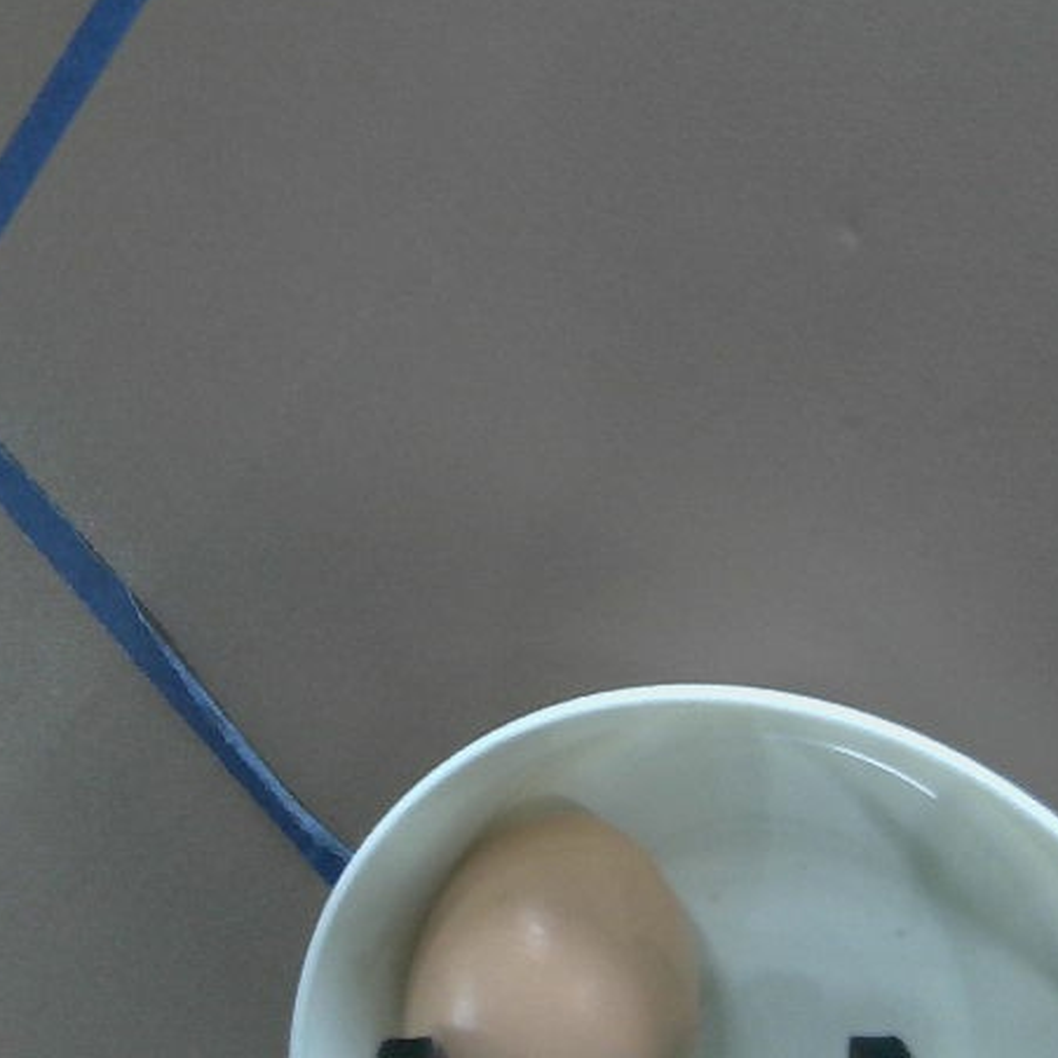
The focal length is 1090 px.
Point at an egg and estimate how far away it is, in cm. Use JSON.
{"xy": [554, 941], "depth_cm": 15.0}
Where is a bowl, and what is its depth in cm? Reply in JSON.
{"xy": [873, 887], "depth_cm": 17.0}
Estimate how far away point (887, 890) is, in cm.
16.9
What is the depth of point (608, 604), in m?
0.185
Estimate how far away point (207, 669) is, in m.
0.213
